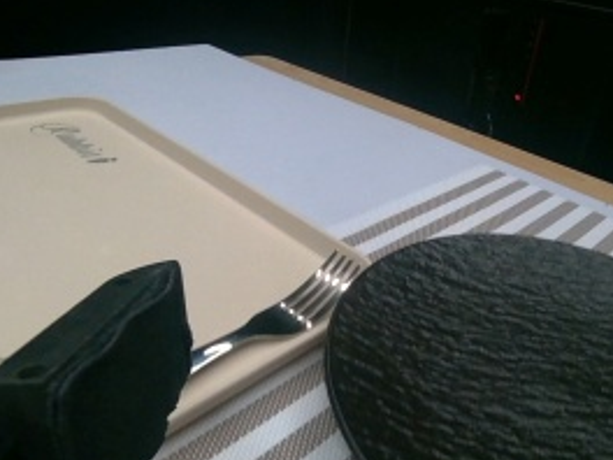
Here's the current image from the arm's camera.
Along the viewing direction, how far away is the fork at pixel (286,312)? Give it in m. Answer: approximately 0.252 meters
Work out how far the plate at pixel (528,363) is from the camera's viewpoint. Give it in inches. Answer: approximately 8.6 inches
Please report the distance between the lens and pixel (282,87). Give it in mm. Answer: approximately 607 millimeters
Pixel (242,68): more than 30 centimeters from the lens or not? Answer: yes
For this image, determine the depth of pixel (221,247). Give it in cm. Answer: approximately 30.3 centimeters
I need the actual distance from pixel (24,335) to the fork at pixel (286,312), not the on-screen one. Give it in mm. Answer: approximately 115 millimeters
